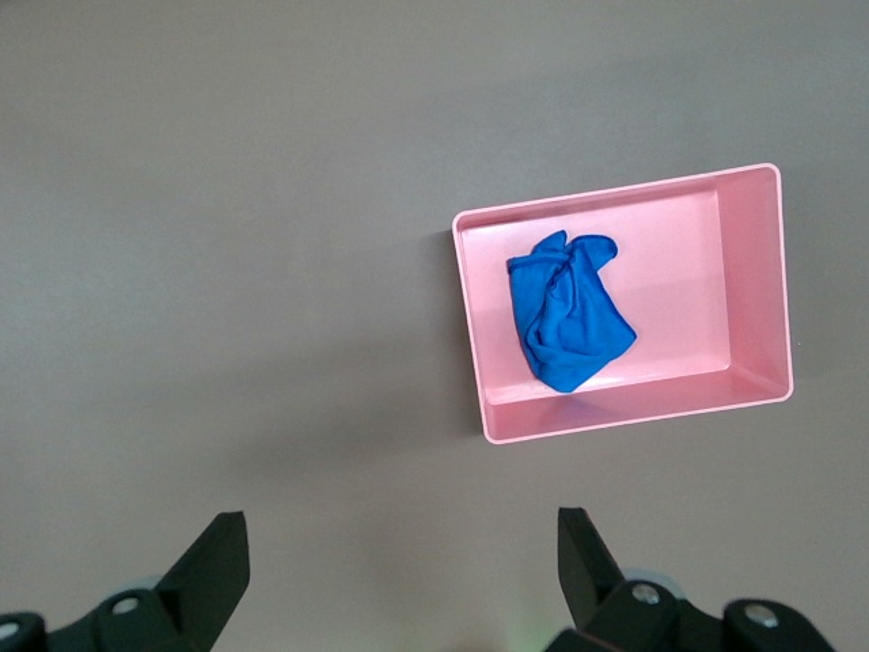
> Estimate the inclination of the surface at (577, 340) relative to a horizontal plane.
7°.
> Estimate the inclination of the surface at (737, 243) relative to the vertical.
6°.
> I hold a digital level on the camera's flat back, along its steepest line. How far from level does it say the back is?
9°.
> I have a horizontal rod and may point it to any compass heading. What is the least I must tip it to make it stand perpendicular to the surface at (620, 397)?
5°.
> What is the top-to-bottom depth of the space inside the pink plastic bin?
9.3 cm.
